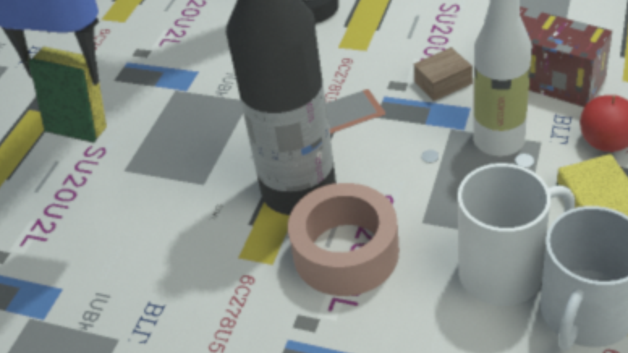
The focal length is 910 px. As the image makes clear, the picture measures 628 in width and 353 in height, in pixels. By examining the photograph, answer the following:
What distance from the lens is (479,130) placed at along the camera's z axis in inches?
40.65

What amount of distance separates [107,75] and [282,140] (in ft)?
1.312

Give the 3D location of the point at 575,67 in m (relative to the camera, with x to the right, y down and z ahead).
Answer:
(0.304, -0.127, 1.048)

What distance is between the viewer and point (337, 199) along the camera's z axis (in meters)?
0.968

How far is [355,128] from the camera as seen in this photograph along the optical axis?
1101 millimetres

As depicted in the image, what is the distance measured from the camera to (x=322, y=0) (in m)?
1.234

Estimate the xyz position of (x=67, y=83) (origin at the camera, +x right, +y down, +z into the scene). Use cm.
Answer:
(-23.8, -9.0, 86.9)

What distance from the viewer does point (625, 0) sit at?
121.6 centimetres

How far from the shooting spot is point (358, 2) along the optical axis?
1280mm

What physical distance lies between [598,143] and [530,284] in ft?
0.688

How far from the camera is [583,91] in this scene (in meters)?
1.066

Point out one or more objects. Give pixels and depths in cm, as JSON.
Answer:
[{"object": "box", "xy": [565, 57], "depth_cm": 104.6}, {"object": "bottle", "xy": [502, 68], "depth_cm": 95.0}, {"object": "mug", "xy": [598, 258], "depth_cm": 90.0}, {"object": "block", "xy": [442, 73], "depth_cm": 110.8}]

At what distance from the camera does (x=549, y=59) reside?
1061 millimetres
